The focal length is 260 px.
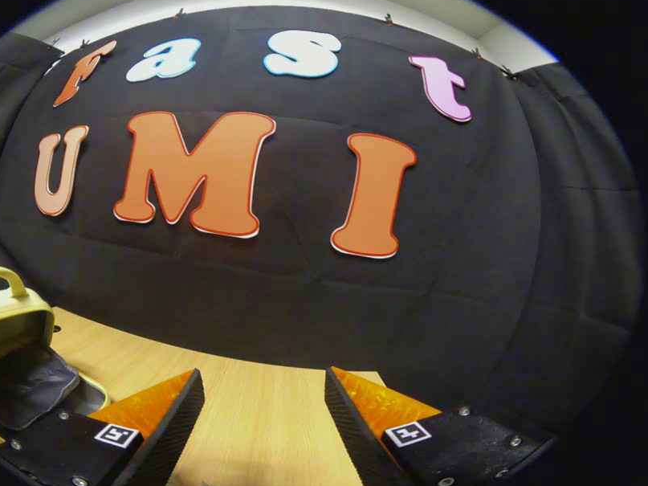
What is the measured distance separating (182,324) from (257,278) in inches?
9.94

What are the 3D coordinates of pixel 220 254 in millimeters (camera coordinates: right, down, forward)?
(-223, 27, 530)

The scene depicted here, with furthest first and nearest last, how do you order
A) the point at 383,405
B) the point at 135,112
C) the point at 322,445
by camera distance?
the point at 135,112 > the point at 322,445 > the point at 383,405

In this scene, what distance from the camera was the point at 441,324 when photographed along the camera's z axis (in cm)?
63.5

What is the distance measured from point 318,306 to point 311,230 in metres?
0.20

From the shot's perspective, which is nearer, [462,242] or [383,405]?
[383,405]

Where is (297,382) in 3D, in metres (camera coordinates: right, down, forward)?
(-0.048, 0.399, 0.567)

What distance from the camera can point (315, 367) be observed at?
2.076ft

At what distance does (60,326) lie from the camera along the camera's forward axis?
41.4 cm

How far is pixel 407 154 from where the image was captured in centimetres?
54.8

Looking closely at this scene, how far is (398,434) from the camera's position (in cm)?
6.5

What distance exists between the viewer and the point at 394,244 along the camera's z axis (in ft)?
1.89

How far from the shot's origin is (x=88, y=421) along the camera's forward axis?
4.1 cm

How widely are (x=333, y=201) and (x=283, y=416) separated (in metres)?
0.53

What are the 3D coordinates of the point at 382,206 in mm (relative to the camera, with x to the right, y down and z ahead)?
(131, -91, 556)

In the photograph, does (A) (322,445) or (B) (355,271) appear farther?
(B) (355,271)

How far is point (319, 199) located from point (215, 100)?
357 mm

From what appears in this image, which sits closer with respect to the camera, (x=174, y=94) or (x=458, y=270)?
(x=174, y=94)

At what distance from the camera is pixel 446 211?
1.912ft

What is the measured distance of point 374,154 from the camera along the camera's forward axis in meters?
0.54

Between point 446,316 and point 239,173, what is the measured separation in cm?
65.8

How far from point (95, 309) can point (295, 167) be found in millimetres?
712

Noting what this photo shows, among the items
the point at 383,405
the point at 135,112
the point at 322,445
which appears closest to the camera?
the point at 383,405
